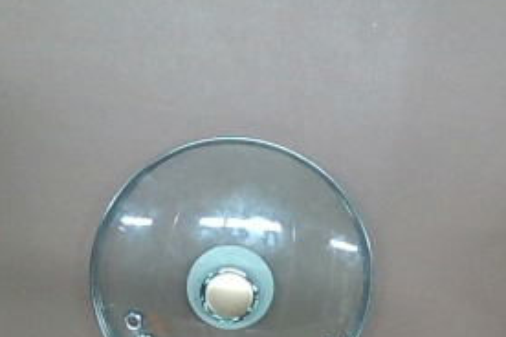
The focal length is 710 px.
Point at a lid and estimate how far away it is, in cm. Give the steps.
Position in the image: (231, 268)
Edges: (90, 274), (371, 274)
Apparent span = 371 - 90 = 281 px
Physical span ≈ 23.9 cm
Distance = focal length · physical span / apparent span = 710 · 23.9 / 281 = 60.4 cm
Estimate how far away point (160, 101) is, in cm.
58.5
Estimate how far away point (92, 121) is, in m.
0.585
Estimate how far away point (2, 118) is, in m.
0.581
